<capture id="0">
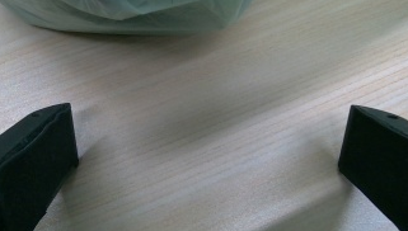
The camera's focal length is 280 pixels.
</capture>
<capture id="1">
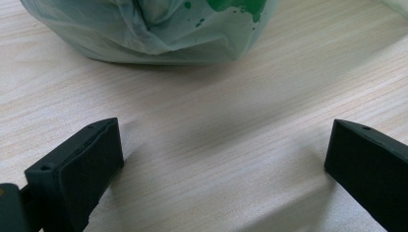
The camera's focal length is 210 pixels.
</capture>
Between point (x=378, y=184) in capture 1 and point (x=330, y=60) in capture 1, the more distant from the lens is point (x=330, y=60) in capture 1.
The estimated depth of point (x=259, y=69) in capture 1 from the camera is 12.2 cm.
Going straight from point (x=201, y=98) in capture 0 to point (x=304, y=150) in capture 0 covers 4.5 cm.
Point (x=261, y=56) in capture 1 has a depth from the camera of 12.7 cm.
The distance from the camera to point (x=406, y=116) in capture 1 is 11.0 cm.
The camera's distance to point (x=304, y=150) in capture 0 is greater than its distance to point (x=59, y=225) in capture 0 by 2.3 cm.
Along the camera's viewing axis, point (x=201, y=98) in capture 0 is 11.5 cm out.
